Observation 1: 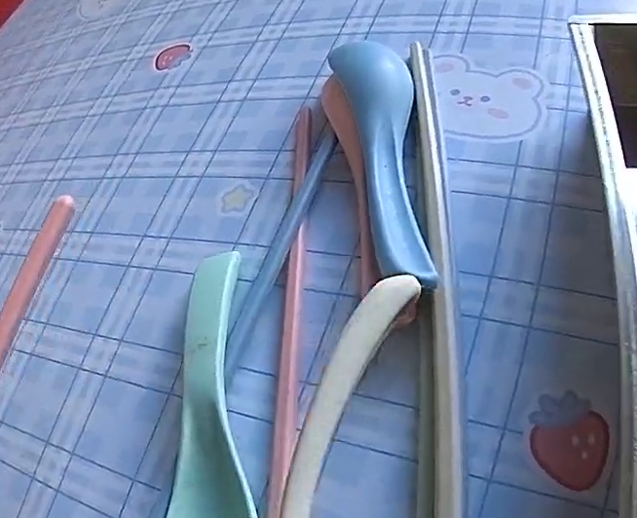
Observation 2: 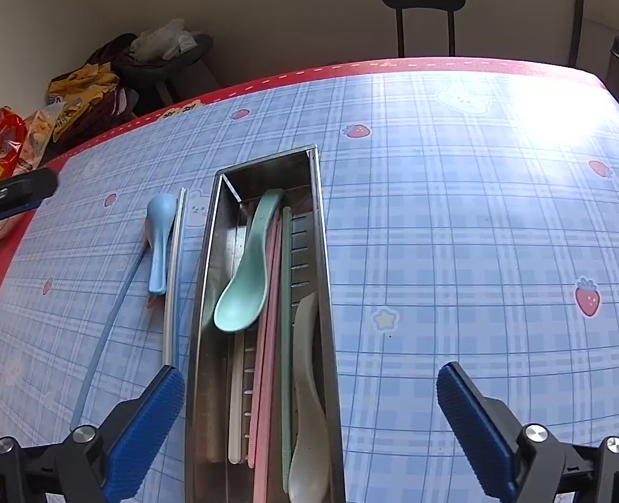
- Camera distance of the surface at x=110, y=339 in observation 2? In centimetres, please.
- 27.4 centimeters
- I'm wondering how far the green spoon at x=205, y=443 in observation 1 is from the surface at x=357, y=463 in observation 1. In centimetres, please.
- 4.9 centimeters
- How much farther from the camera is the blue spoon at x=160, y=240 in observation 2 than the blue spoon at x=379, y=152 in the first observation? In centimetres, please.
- 8.1 centimeters
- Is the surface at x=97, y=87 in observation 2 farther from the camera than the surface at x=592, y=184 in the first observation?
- yes
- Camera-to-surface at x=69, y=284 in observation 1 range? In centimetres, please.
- 26.8 centimeters
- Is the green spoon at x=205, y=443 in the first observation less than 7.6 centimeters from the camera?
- no
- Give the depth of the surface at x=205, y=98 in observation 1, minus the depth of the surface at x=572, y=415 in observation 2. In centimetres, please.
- 16.9 centimeters
